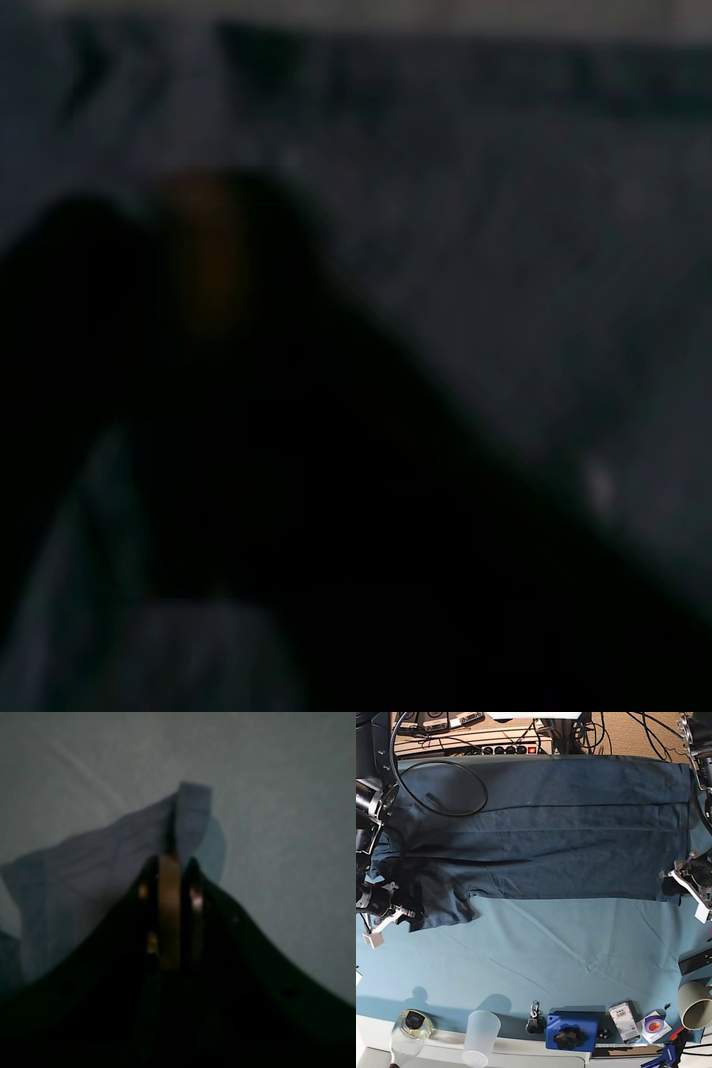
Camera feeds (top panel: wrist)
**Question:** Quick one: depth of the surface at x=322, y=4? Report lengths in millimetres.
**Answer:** Approximately 126 millimetres.

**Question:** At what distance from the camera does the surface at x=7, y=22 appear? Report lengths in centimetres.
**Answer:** Roughly 10.2 centimetres from the viewpoint.

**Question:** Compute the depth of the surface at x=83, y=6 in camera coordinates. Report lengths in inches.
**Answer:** Roughly 4.3 inches from the viewpoint.

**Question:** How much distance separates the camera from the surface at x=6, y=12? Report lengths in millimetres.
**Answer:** 102 millimetres or so.

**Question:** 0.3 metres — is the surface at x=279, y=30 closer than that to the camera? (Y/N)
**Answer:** Y

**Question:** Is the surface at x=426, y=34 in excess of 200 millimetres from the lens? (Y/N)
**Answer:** N

